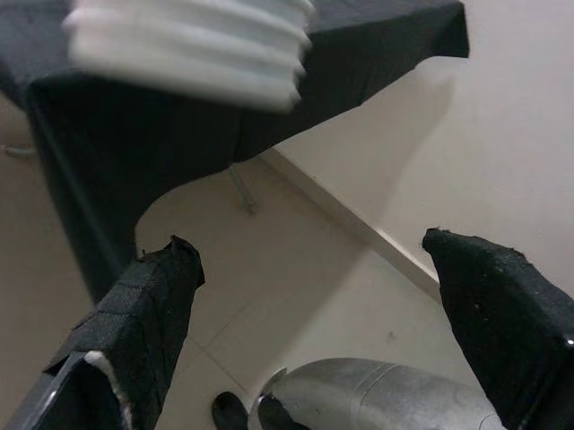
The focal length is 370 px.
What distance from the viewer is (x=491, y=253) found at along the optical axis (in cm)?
8.1

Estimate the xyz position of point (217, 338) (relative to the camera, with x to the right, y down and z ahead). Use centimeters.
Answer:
(-17.5, 29.4, 86.8)

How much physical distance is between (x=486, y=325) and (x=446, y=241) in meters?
0.026

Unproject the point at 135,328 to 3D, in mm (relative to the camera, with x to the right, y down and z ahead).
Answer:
(-28, 21, 66)

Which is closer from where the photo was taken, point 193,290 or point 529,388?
point 529,388

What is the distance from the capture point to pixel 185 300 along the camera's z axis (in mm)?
92

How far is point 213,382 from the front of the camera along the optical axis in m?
0.821

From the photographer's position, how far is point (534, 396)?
0.215 ft

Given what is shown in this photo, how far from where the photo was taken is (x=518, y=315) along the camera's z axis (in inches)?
2.74

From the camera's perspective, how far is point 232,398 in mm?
810

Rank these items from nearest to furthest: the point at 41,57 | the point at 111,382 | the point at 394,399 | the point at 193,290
1. the point at 111,382
2. the point at 193,290
3. the point at 41,57
4. the point at 394,399

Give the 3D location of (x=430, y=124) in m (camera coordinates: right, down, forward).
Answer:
(0.367, -0.238, 0.953)

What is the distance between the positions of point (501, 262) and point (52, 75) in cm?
19.8

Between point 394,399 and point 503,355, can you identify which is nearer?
point 503,355

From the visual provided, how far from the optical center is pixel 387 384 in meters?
0.286

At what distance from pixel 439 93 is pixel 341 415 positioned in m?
0.836

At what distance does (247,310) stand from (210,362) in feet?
0.496

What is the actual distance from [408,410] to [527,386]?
0.222 meters

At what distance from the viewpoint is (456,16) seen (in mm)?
774

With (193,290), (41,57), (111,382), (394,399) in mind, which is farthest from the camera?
(394,399)

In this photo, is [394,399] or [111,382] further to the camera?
[394,399]

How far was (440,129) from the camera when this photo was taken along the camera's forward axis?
3.111 feet
